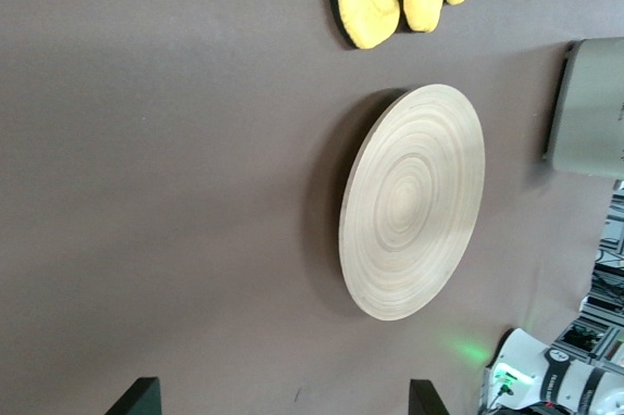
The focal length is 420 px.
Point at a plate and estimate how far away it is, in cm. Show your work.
Pixel: (414, 203)
Endpoints: (373, 317), (449, 87)
Apparent size = sqrt((449 - 373)^2 + (317 - 87)^2) = 242 px
True size: about 29.3 cm
Distance from the camera = focal length * true size / apparent size = 420 * 29.3 / 242 = 50.9 cm
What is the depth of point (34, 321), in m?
0.30
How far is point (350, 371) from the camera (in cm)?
60.6
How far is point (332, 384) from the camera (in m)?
0.58
